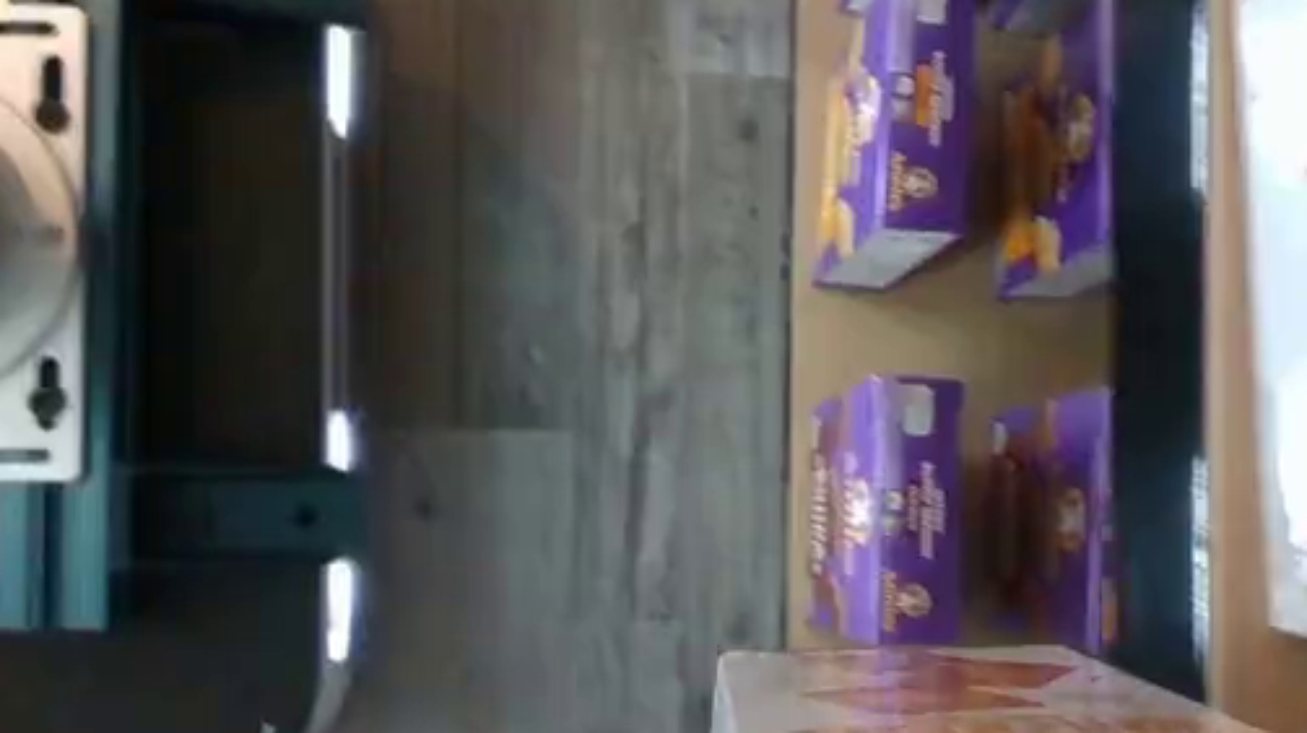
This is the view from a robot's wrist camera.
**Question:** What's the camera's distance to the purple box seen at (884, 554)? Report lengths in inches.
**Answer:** Roughly 31.3 in.

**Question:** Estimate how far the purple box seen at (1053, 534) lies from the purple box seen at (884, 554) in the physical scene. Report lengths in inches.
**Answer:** Roughly 5.1 in.

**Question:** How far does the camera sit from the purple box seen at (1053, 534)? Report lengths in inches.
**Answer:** Roughly 34.5 in.

